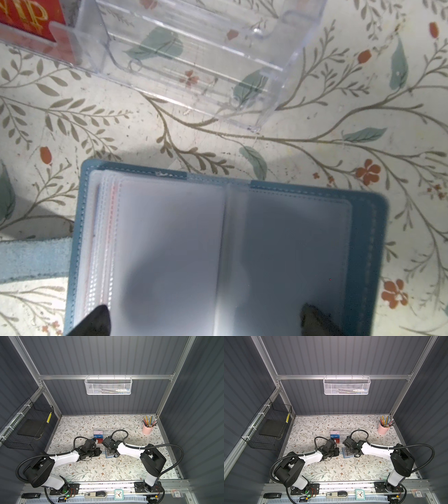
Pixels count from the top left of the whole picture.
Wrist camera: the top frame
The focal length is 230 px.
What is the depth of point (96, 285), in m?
0.107
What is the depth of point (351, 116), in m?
0.145
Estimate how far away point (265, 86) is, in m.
0.141
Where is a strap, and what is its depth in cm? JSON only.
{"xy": [27, 261], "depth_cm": 11.6}
